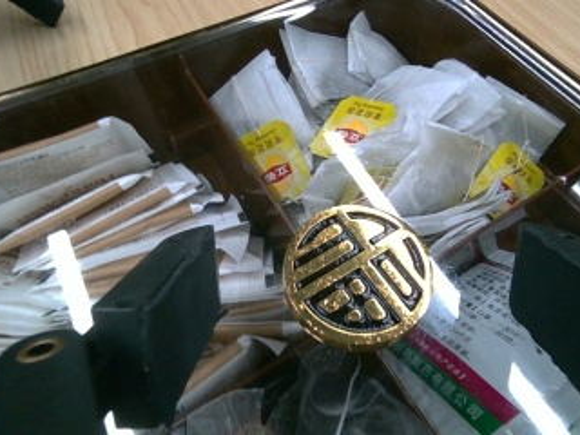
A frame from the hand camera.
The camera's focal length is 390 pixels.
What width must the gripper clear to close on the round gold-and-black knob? about 3.2 cm
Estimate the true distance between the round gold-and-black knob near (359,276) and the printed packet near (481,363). about 6.2 cm
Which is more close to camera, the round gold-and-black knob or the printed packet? the round gold-and-black knob
